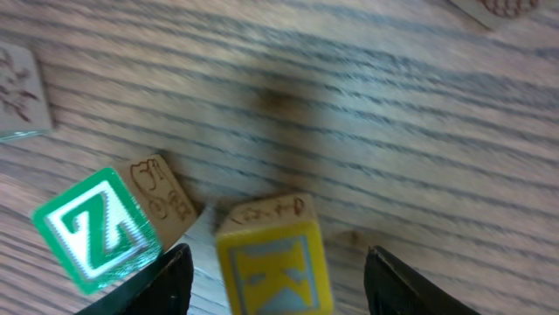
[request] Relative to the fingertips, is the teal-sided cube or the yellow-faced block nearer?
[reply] The yellow-faced block
